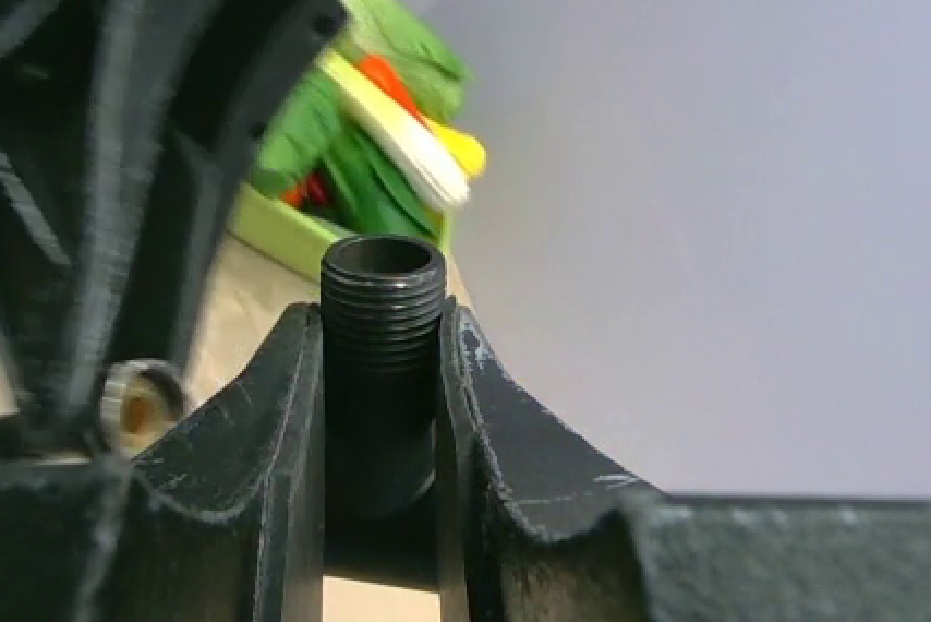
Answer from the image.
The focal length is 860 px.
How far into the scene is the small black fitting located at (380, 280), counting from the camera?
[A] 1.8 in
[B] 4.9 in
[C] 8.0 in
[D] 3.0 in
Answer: B
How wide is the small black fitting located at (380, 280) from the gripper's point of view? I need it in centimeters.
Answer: 1.4 cm
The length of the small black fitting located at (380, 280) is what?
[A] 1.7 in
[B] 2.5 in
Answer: A
